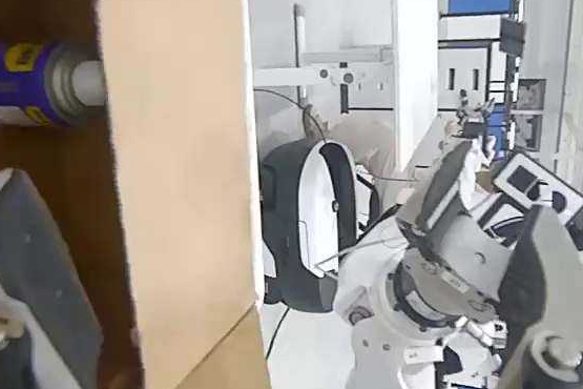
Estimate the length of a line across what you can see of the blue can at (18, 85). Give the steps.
True size ≈ 4.1 cm
Opposite edges: (18, 44), (18, 125)
Size in pixels = 125 − 44 = 81 px
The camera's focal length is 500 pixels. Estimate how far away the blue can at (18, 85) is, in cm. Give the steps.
Depth = focal length × true size ÷ size in pixels = 500 × 4.1 ÷ 81 = 25.3 cm
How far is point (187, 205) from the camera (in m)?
0.247
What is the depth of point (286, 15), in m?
2.404
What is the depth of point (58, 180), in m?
0.345
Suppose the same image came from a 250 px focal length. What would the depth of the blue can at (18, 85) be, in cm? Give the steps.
Depth = focal length × true size ÷ size in pixels = 250 × 4.1 ÷ 81 = 12.7 cm
